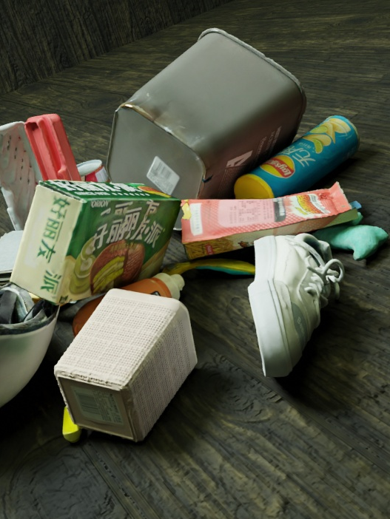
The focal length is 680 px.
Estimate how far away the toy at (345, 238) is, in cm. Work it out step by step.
Opposite edges: (311, 233), (388, 237)
Actual size parallel to the image plane ≈ 9.0 cm
Size in the image = √((388 - 311)² + (237 - 233)²) = 77 px
Distance from the camera = focal length × actual size / size in the image = 680 × 9.0 / 77 = 79.5 cm
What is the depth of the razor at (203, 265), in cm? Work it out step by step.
Opposite edges: (165, 267), (255, 269)
Actual size parallel to the image plane ≈ 11.0 cm
Size in the image = √((255 - 165)² + (269 - 267)²) = 90 px
Distance from the camera = focal length × actual size / size in the image = 680 × 11.0 / 90 = 83.1 cm
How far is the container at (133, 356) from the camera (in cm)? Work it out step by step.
Opposite edges: (172, 298), (81, 428)
Actual size parallel to the image plane ≈ 14.8 cm
Size in the image = √((172 - 81)² + (428 - 298)²) = 159 px
Distance from the camera = focal length × actual size / size in the image = 680 × 14.8 / 159 = 63.3 cm
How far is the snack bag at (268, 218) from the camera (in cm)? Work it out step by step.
Opposite edges: (181, 231), (356, 210)
Actual size parallel to the image plane ≈ 21.7 cm
Size in the image = √((356 - 181)² + (231 - 210)²) = 176 px
Distance from the camera = focal length × actual size / size in the image = 680 × 21.7 / 176 = 83.8 cm
